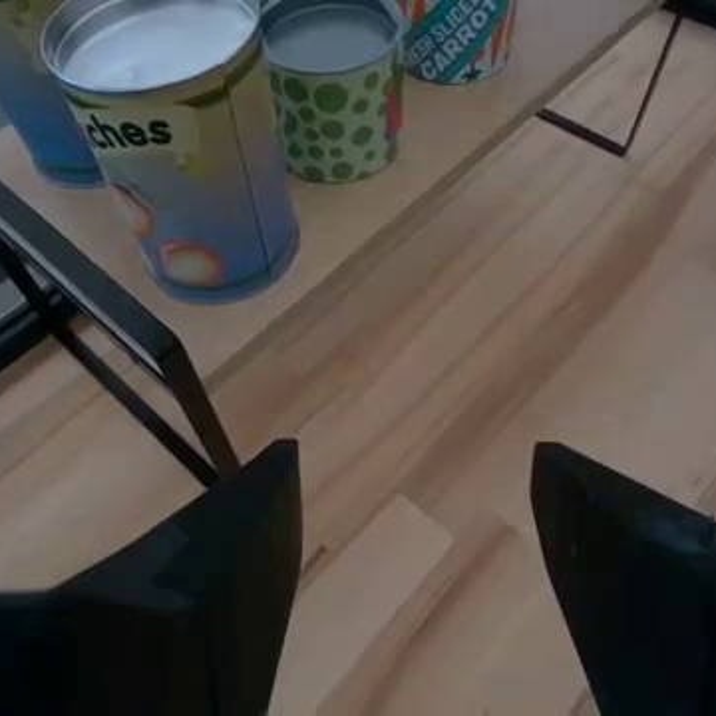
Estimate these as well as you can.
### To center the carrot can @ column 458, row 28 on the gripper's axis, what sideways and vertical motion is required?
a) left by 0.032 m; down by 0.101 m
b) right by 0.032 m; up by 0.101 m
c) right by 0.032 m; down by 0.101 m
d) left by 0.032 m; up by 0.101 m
b

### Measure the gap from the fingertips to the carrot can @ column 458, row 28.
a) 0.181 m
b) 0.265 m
b

